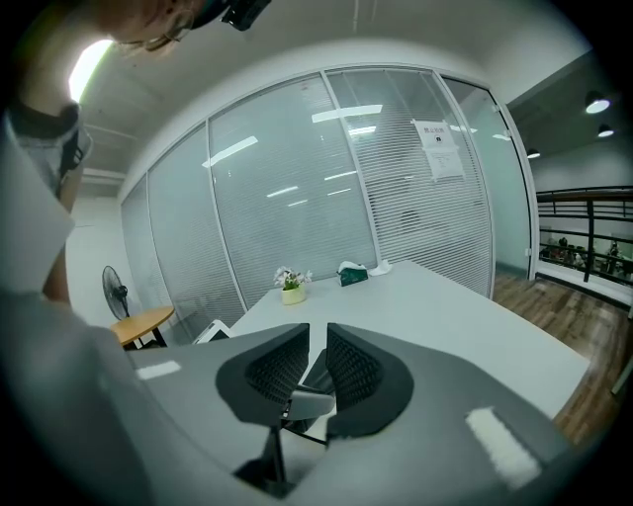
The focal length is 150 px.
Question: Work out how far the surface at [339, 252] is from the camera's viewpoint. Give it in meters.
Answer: 0.955 meters

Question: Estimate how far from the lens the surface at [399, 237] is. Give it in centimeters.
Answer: 89.4 centimeters

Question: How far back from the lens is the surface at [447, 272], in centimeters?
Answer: 88.1 centimeters

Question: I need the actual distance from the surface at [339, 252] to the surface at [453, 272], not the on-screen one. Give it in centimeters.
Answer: 87.2 centimeters

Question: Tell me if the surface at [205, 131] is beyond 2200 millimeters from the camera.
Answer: no

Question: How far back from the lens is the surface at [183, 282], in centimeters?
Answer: 113.2 centimeters

